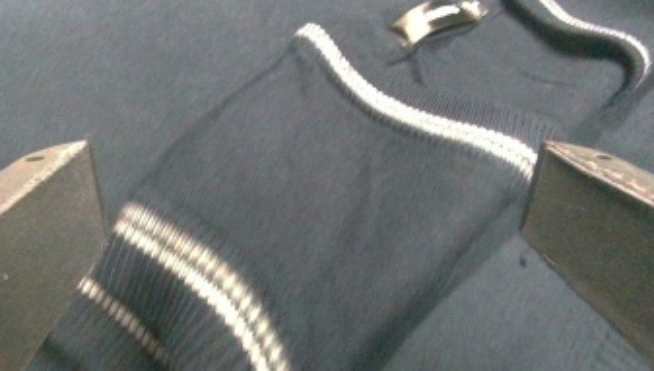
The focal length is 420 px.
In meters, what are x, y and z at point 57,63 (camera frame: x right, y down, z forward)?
(-0.103, -0.047, 0.151)

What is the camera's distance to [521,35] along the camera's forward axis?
242mm

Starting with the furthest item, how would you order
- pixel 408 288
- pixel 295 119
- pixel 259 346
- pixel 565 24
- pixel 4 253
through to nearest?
pixel 565 24
pixel 295 119
pixel 408 288
pixel 259 346
pixel 4 253

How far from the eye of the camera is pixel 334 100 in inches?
7.03

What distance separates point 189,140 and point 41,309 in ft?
0.303

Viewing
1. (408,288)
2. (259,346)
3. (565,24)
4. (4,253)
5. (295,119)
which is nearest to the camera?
(4,253)

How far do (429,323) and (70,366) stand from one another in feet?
0.328

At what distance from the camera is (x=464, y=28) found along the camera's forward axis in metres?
0.231

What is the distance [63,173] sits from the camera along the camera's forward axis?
0.072 meters

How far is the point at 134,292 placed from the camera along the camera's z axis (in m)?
0.112

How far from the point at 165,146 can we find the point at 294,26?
0.308 ft

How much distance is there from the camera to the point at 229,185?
14.2cm

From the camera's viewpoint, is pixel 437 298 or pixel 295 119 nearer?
pixel 437 298

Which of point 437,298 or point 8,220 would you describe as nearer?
point 8,220

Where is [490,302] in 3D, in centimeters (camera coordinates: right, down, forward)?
(5.2, 3.8, 14.1)

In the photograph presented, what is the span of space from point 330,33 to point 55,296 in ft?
0.563

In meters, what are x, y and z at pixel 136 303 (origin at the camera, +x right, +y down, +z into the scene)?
(-0.052, 0.032, 0.111)

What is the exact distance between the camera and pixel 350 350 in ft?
0.395

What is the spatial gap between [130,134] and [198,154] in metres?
0.025

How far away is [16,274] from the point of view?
5.9cm

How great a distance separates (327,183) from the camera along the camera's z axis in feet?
0.500

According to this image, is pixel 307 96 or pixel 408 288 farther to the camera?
pixel 307 96

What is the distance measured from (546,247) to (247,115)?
11.4cm
